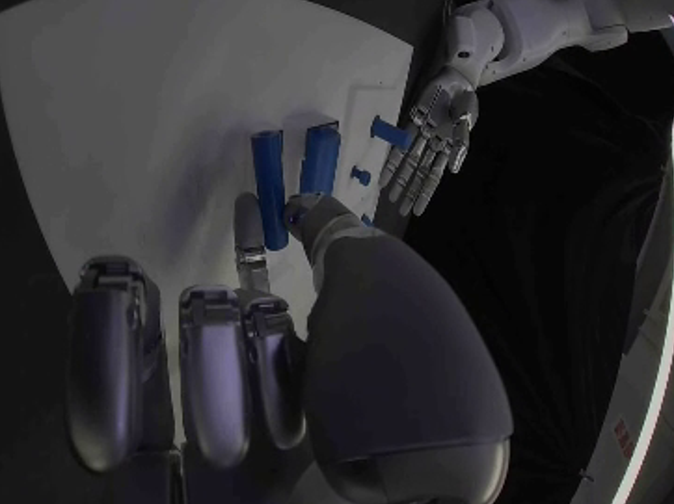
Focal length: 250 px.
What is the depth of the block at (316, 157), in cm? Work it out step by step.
Actual span: about 2.3 cm
Opposite edges: (304, 156), (338, 160)
Apparent span = sqrt((338 - 304)^2 + (160 - 156)^2) = 34 px
Distance = focal length * actual span / apparent span = 250 * 2.3 / 34 = 16.9 cm
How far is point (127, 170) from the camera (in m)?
0.089
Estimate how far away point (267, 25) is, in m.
0.113
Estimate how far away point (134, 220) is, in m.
0.101
